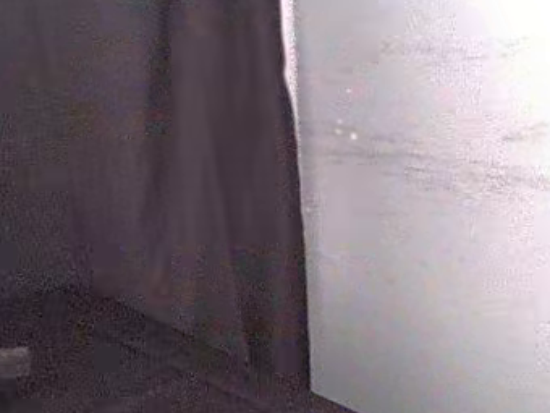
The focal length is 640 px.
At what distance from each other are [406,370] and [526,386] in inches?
6.80

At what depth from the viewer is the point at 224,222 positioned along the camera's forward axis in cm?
94.1

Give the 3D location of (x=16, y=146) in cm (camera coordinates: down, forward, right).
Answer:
(-7.6, 80.4, -32.6)

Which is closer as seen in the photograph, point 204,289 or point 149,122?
point 149,122

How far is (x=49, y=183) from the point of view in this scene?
2.749 ft

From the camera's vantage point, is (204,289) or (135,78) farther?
(204,289)

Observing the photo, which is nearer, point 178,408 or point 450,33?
point 178,408

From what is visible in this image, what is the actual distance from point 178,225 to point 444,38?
1.447ft

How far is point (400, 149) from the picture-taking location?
81.6cm

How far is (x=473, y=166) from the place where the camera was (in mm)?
749

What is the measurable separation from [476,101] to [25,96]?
54.5 cm

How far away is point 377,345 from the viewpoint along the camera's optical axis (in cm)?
91.2

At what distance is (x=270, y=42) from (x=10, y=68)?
0.337 m

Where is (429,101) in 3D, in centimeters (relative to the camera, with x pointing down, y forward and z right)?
(-12.7, 77.2, 18.7)

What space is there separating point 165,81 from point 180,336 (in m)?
0.349

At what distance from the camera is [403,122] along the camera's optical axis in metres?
0.805

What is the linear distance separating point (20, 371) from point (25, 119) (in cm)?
46.8

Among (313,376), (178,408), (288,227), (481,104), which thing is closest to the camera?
(178,408)

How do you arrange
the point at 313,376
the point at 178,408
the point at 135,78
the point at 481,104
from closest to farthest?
the point at 178,408 < the point at 481,104 < the point at 135,78 < the point at 313,376

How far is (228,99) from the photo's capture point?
2.913ft

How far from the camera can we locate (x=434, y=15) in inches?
29.25

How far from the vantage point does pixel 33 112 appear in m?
0.804

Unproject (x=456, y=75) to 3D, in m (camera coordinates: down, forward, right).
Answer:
(-0.152, 0.739, 0.210)
